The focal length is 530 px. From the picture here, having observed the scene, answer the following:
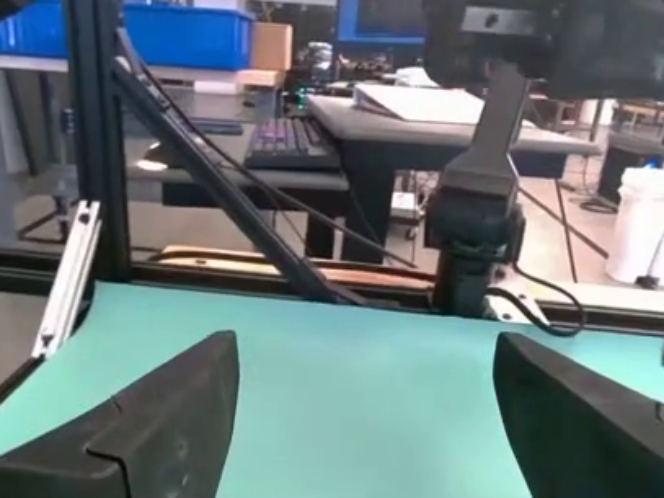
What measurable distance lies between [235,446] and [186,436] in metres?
0.302

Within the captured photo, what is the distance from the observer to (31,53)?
74.01 inches

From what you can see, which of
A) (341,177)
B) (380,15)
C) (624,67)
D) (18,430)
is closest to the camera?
(624,67)

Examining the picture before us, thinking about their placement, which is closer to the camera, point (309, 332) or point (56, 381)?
point (56, 381)

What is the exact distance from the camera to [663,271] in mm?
2965

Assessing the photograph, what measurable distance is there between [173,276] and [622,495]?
552 millimetres

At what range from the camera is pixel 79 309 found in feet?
1.589

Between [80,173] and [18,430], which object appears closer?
[18,430]

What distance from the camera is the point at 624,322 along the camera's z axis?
562mm

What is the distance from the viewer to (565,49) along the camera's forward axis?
23.5 cm

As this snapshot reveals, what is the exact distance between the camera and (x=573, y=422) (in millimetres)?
78

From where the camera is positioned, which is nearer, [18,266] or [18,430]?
[18,430]

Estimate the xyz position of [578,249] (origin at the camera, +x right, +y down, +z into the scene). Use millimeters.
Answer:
(1580, 3, 3413)

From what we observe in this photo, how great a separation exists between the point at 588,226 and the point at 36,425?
3.871 meters

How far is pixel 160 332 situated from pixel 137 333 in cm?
2.0

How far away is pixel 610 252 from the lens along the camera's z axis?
314.0 cm

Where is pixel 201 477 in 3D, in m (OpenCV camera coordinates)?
(-0.020, 0.036, 0.081)

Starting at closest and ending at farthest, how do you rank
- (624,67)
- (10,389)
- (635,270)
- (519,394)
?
(519,394)
(624,67)
(10,389)
(635,270)

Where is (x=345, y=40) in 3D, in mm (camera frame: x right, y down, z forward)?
(30, -495, 1269)

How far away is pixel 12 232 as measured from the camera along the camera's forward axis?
2.422m

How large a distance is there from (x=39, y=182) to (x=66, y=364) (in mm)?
2700

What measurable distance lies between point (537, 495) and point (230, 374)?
0.057 metres

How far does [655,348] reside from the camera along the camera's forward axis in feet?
1.669
